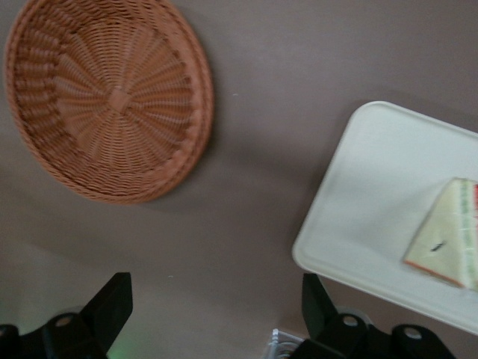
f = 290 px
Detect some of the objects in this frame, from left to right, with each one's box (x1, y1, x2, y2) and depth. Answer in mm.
brown wicker basket: [5, 0, 214, 203]; 420 mm
white plastic tray: [293, 102, 478, 334]; 392 mm

